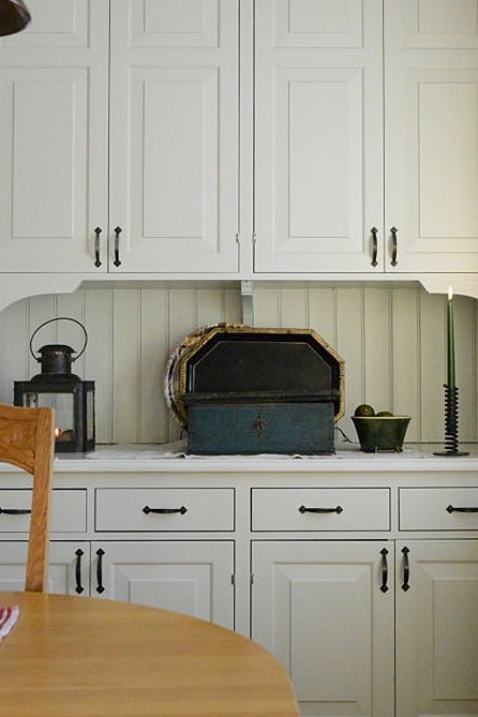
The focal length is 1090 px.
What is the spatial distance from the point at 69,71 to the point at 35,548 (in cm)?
175

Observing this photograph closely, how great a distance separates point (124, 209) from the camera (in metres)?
3.31

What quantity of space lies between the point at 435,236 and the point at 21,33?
56.0 inches

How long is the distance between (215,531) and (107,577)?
0.33m

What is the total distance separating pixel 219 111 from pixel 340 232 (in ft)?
1.71

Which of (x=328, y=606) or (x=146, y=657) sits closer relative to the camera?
(x=146, y=657)

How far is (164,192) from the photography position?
3302mm

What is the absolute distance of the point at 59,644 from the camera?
61.6 inches

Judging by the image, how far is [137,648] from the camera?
1.54m

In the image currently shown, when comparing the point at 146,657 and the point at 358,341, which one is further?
the point at 358,341

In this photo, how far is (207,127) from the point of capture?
3298 millimetres

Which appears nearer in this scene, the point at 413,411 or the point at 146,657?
the point at 146,657

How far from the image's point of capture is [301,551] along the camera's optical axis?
3.08 metres

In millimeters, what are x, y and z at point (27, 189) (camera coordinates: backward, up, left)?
(-3316, 516, 645)

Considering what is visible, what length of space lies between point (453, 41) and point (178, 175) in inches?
37.3

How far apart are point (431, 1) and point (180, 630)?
2324 millimetres

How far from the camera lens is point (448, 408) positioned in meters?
3.25

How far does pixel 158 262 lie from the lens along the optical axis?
331cm

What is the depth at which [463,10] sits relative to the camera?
328 centimetres

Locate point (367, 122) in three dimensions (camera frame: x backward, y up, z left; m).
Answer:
(-3.29, 0.72, -0.39)

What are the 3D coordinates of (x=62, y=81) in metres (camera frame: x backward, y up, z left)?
(-3.31, 0.85, 0.54)
